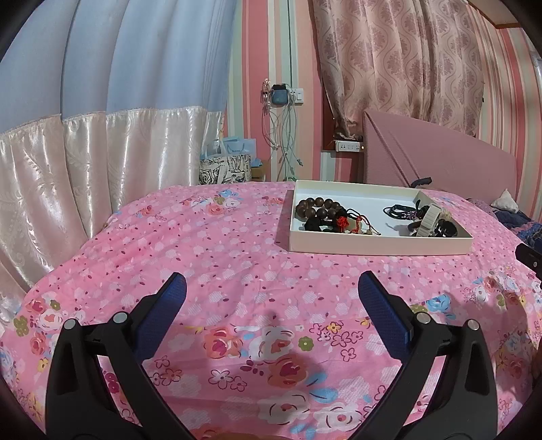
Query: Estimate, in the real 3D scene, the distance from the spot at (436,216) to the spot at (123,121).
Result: about 0.658 m
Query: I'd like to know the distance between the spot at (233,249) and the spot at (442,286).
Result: about 0.294 m
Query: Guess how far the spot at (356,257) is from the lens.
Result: about 0.268 m
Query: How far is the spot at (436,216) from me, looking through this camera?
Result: about 0.255 m
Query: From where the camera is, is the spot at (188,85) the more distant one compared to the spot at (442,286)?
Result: yep
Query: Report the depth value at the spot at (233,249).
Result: about 0.288 m
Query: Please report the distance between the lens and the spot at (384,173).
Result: about 1.017 m
